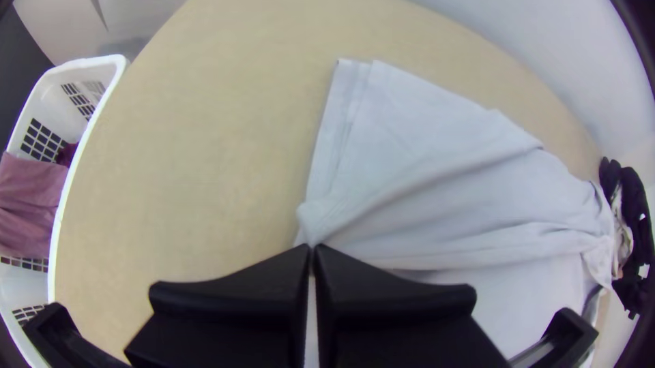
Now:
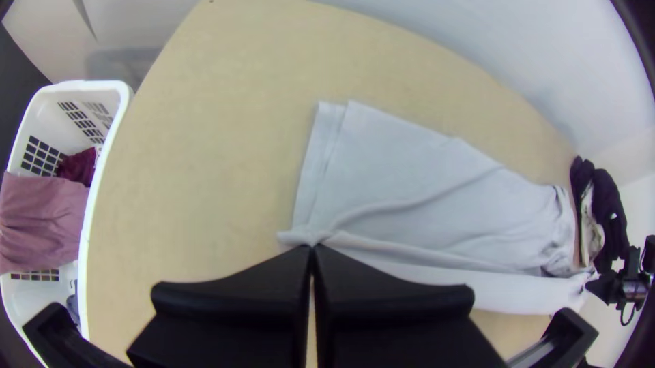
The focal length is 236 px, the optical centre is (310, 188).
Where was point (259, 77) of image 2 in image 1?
[268, 37]
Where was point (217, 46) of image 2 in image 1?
[223, 14]
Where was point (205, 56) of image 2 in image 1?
[209, 23]
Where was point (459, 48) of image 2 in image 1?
[480, 27]
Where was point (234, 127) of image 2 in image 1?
[236, 86]
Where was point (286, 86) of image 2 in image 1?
[298, 45]
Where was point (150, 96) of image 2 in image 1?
[146, 63]
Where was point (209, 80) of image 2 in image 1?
[212, 43]
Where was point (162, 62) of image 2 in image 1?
[163, 32]
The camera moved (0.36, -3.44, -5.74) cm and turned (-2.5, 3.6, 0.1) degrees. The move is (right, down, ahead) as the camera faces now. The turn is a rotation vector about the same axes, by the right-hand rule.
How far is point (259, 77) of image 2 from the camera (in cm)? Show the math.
Same point in image 1: (268, 37)
Lens distortion: too large to triangulate
Depth ≈ 25.7 cm
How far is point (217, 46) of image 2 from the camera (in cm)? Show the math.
Same point in image 1: (223, 14)
Lens distortion: too large to triangulate
Depth ≈ 26.2 cm
